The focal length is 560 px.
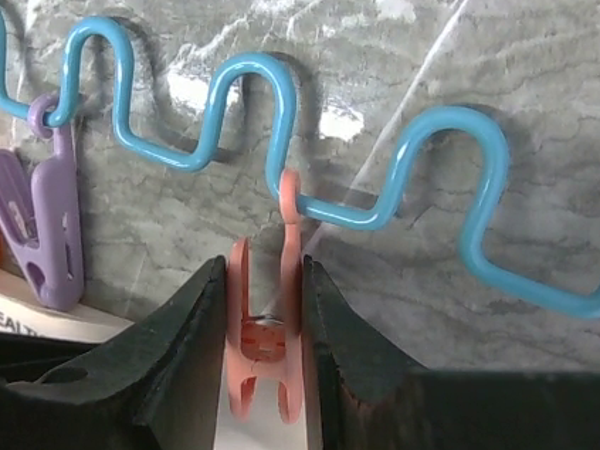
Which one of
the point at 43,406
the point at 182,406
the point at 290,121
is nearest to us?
the point at 43,406

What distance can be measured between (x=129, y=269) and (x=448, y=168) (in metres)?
0.113

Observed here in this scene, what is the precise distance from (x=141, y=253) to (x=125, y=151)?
35 millimetres

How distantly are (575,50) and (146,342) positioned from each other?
0.314 ft

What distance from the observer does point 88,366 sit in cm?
7.9

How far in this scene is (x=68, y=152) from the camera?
17.3 cm

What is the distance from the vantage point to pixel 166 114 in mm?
154

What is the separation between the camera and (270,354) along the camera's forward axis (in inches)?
5.91

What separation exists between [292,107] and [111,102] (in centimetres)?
6.4

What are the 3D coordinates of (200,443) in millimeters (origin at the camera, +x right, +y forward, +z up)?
(-18, 103, -40)

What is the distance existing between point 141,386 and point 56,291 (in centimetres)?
13.3

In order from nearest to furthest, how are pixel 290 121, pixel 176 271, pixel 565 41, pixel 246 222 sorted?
pixel 565 41 → pixel 290 121 → pixel 246 222 → pixel 176 271

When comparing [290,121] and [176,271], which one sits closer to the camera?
[290,121]

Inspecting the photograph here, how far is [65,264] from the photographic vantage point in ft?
0.614

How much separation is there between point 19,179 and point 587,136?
16.9cm

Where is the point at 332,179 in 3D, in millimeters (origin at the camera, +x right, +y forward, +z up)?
(8, 142, 12)

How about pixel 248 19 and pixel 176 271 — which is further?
pixel 176 271

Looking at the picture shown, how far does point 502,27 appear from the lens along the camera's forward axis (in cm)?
11.1

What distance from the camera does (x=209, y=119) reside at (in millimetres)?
137

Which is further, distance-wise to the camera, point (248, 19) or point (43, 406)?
point (248, 19)

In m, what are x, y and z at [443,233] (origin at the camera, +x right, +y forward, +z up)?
(0.034, 0.136, -0.002)

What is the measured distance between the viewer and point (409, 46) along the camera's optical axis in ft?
0.393

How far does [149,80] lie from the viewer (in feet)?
0.498
